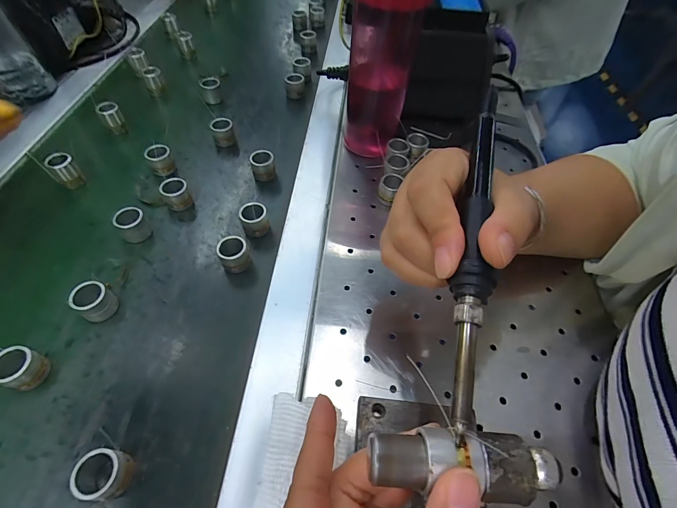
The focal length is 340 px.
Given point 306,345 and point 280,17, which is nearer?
point 306,345

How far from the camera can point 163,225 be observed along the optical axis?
0.329 metres

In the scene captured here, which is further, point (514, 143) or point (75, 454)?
point (514, 143)

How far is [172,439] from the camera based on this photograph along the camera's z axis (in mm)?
226

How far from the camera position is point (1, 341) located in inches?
10.10

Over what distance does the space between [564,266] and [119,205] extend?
42.9 cm

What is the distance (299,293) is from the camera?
286 millimetres

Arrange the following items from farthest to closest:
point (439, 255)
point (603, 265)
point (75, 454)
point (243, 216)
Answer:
point (243, 216) > point (603, 265) > point (75, 454) > point (439, 255)

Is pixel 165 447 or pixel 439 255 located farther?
pixel 165 447

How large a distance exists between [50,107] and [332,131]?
0.385 meters

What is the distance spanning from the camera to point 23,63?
0.433 m

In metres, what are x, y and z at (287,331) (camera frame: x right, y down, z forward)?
(-0.040, 0.060, 0.266)

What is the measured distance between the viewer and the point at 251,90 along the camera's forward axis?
18.90 inches

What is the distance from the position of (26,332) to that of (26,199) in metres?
0.160

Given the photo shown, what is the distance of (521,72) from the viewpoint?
0.795 metres

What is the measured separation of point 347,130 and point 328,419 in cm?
33.2

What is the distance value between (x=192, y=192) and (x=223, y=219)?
5.4cm

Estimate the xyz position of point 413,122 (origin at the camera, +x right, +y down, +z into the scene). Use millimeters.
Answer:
(97, -170, 443)

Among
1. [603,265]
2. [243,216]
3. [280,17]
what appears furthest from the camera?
[280,17]

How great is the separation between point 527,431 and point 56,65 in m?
0.695

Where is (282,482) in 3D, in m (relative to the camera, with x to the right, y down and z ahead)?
(-0.033, 0.137, 0.205)

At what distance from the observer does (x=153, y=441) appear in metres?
0.226

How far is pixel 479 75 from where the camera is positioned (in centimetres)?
39.1
